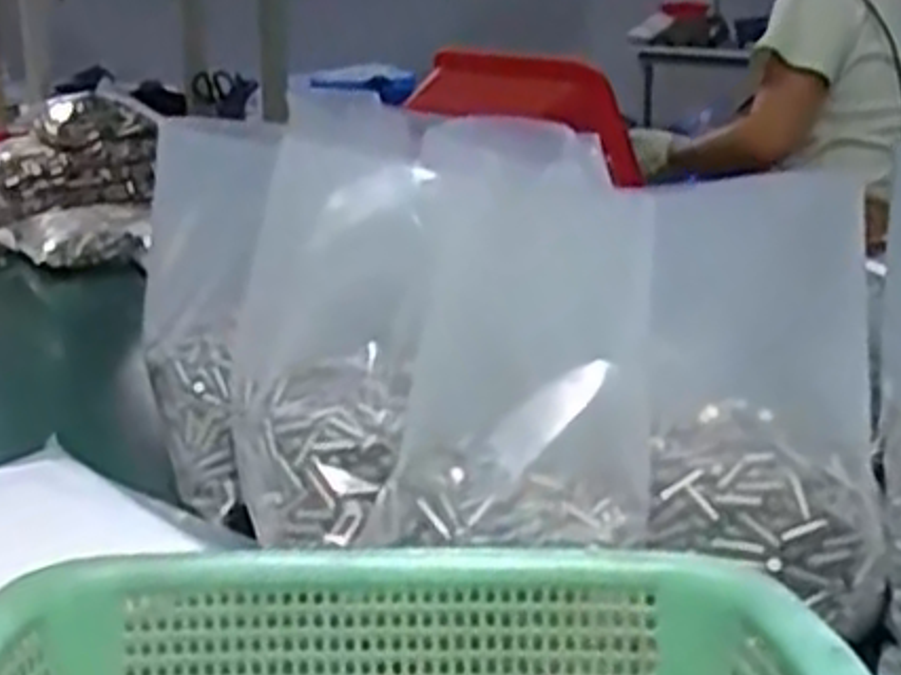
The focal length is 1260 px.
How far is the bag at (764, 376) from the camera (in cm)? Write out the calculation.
Edges: (847, 175), (844, 639)
Physical size ≈ 20.9 cm
Apparent size = sqrt((847 - 844)^2 + (639 - 175)^2) = 464 px
Distance from the camera = focal length * physical size / apparent size = 1260 * 20.9 / 464 = 56.8 cm
